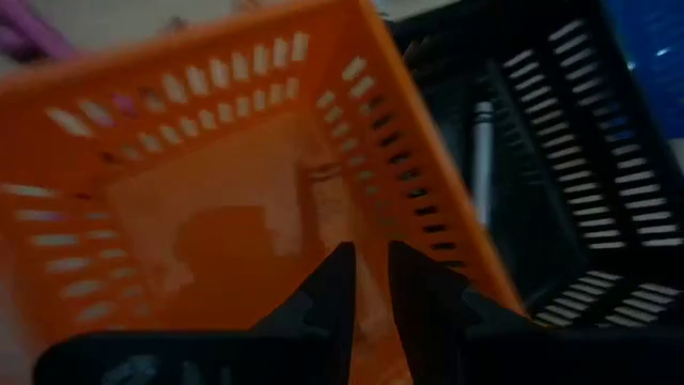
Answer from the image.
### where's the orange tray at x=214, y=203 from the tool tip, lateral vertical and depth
left 0.063 metres, up 0.004 metres, forward 0.034 metres

